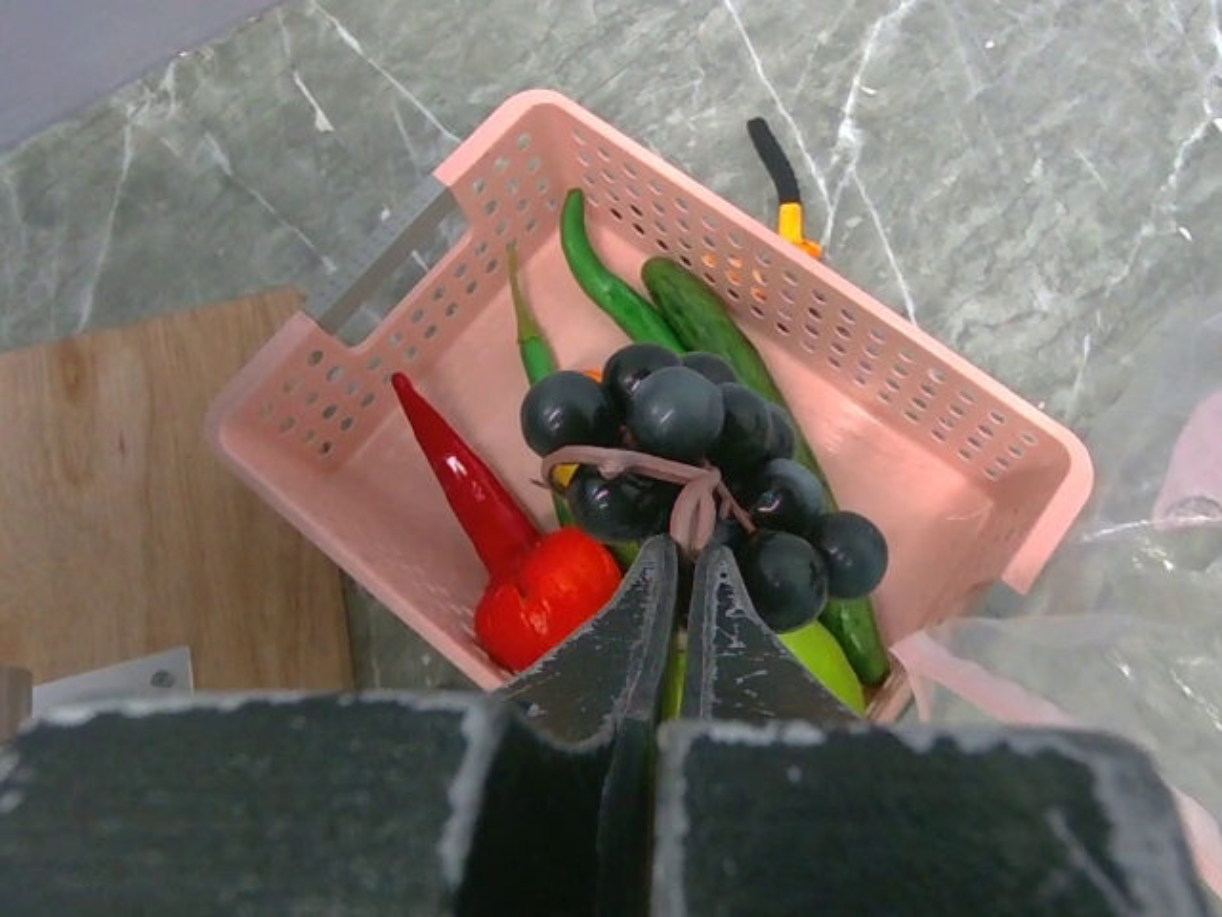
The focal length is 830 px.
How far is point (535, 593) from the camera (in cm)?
30.5
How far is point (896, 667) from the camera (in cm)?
34.1
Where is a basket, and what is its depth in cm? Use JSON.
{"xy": [915, 383], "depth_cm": 35.8}
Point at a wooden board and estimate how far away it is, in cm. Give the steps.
Position in the image: (96, 497)
Edge pixels: (139, 323), (139, 656)
Apparent size = 656 - 323 = 333 px
Real size ≈ 16.7 cm
Depth = focal length × real size / apparent size = 830 × 16.7 / 333 = 41.6 cm
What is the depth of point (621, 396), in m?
0.15
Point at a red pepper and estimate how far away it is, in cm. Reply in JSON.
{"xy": [499, 535], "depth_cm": 36.9}
